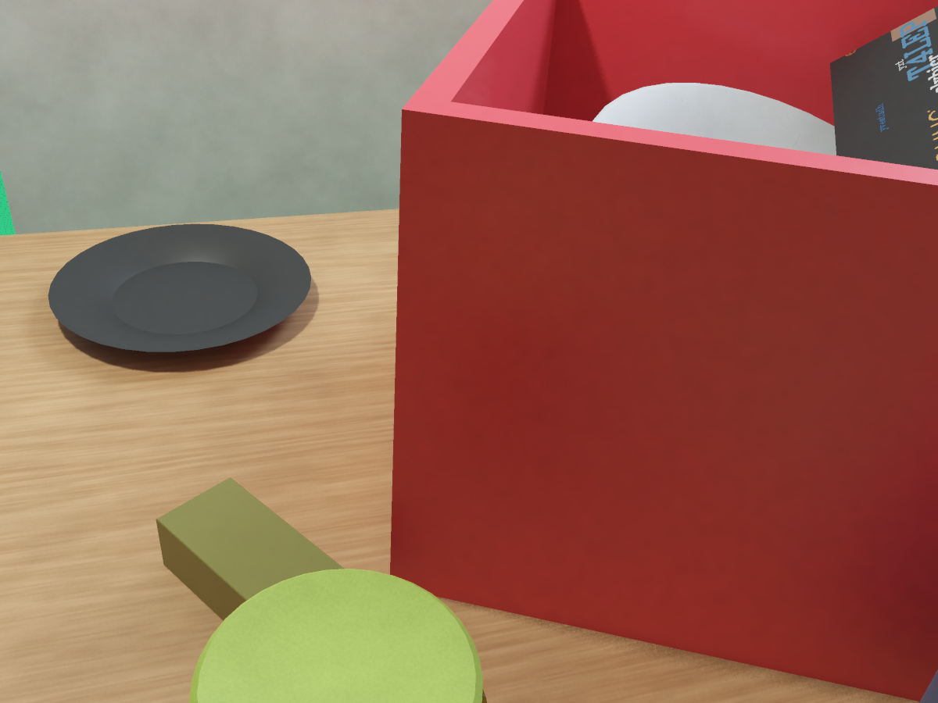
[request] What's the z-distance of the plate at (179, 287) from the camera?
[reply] ~60.4cm
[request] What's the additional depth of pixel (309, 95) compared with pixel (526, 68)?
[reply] ~40.7cm
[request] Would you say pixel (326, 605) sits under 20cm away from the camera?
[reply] nope
